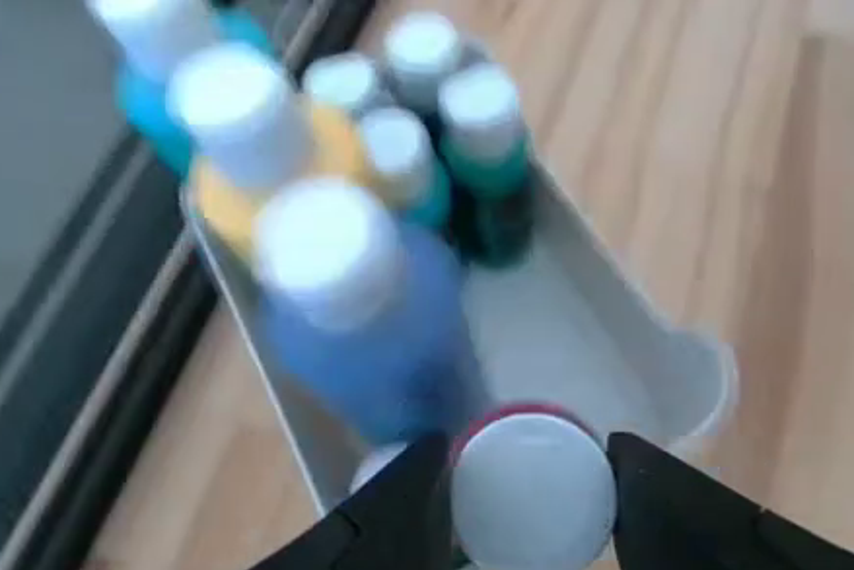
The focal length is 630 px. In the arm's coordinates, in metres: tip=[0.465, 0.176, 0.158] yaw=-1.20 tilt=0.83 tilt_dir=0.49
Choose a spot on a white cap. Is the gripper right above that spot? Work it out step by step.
White cap: pixel (232, 104)
Where the gripper would land: (532, 465)
Gap right in the image ≈ -0.063 m
Gap up in the image ≈ 0.084 m
Image right, in the arm's axes = (cos(yaw), sin(yaw)) = (cos(-1.20), sin(-1.20)) = (0.362, -0.932)
Image up, in the arm's axes = (-sin(yaw), cos(yaw)) = (0.932, 0.362)
Move = gap right * image right + gap up * image up = -0.063 * (0.362, -0.932) + 0.084 * (0.932, 0.362) = (0.055, 0.089) m
Target = tip + move = (0.465, 0.176) + (0.055, 0.089) = (0.520, 0.265) m
Distance to move = sqrt(0.055^2 + 0.089^2) = 0.105 m
Lined up (within 0.02 m)? 0.105 >= 0.02, so no
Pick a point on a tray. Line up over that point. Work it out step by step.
Tray: pixel (578, 349)
Where the gripper would land: (532, 465)
Gap right in the image ≈ 0.018 m
Gap up in the image ≈ 0.100 m
Image right, in the arm's axes = (cos(yaw), sin(yaw)) = (cos(-1.20), sin(-1.20)) = (0.362, -0.932)
Image up, in the arm's axes = (-sin(yaw), cos(yaw)) = (0.932, 0.362)
Move = gap right * image right + gap up * image up = 0.018 * (0.362, -0.932) + 0.100 * (0.932, 0.362) = (0.100, 0.019) m
Target = tip + move = (0.465, 0.176) + (0.100, 0.019) = (0.565, 0.195) m
Distance to move = sqrt(0.100^2 + 0.019^2) = 0.102 m
Lined up before moving (within 0.02 m)? 0.102 >= 0.02, so no
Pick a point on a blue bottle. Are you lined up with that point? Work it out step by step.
Blue bottle: pixel (362, 314)
Where the gripper would land: (532, 465)
Gap right in the image ≈ -0.035 m
Gap up in the image ≈ 0.037 m
Image right, in the arm's axes = (cos(yaw), sin(yaw)) = (cos(-1.20), sin(-1.20)) = (0.362, -0.932)
Image up, in the arm's axes = (-sin(yaw), cos(yaw)) = (0.932, 0.362)
Move = gap right * image right + gap up * image up = -0.035 * (0.362, -0.932) + 0.037 * (0.932, 0.362) = (0.022, 0.046) m
Target = tip + move = (0.465, 0.176) + (0.022, 0.046) = (0.487, 0.222) m
Distance to move = sqrt(0.022^2 + 0.046^2) = 0.051 m
Lined up (within 0.02 m)? 0.051 >= 0.02, so no
